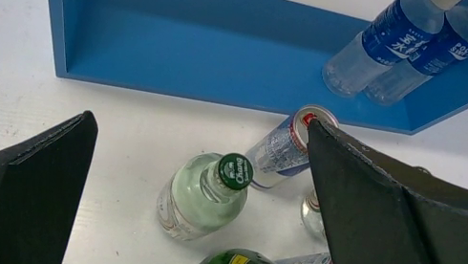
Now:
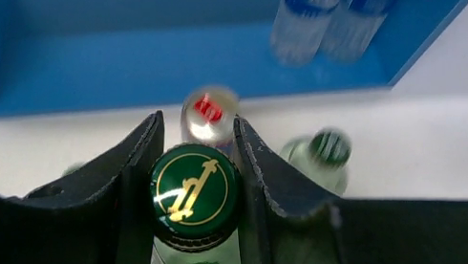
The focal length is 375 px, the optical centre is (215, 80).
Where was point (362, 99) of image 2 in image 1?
[388, 139]
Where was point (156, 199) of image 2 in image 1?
moved
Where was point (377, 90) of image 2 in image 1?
[400, 134]
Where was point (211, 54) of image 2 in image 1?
[273, 67]
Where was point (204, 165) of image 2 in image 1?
moved
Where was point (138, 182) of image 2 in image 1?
on the gripper
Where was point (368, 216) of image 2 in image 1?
on the gripper
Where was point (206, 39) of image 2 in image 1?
[270, 52]
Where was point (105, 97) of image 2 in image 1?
[178, 83]
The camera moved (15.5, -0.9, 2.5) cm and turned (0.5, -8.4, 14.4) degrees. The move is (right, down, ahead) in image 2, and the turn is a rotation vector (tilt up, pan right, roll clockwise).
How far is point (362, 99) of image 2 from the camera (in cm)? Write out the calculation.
Match in image 1: (388, 139)
Lens distortion: small
With the camera's turn undone = (388, 139) rotated by (-0.5, 8.4, -14.4) degrees = (471, 91)
Shift in x = 471 - 362 = 109 px
Pixels from centre = 471 - 215 = 256 px
Depth = (focal length · move right - pixels from centre · move ahead) / shift = (375 · 15.5 - 256 · 2.5) / 109 = (5812.5 - 640) / 109 = 5172.5 / 109 = 47.5 cm
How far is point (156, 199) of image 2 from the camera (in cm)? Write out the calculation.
Match in image 1: it moved, so can't triangulate
Estimated depth ≈ 10.0 cm
